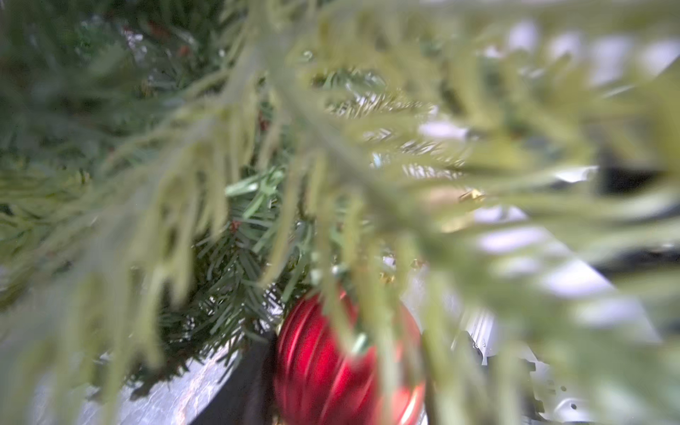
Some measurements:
From this vantage point, how far off is the spot at <354, 368>? Reply in plain English.
Answer: The spot at <354, 368> sits about 6.6 cm away.
So is the spot at <377, 368> further from the camera than 3 cm, would you say? Reply YES or NO.
Answer: YES
Which is closer: the spot at <167, 392>, the spot at <372, 352>? Reply in plain English.
Answer: The spot at <372, 352> is closest.
In this picture, how far from the camera is the spot at <141, 411>? Reply in plain English.
Answer: Estimated at 23.2 cm.
What distance is the spot at <311, 385> from the camera at? Reply in plain English.
Answer: It's 6.3 cm away.
What is the distance between the spot at <141, 411> and the spot at <354, 368>, measured point to point? Reply in plain English.
Answer: ~29.5 cm
what is distance of the spot at <218, 377> to the camera
Reply in plain English.
Answer: I'd estimate 27.4 cm.
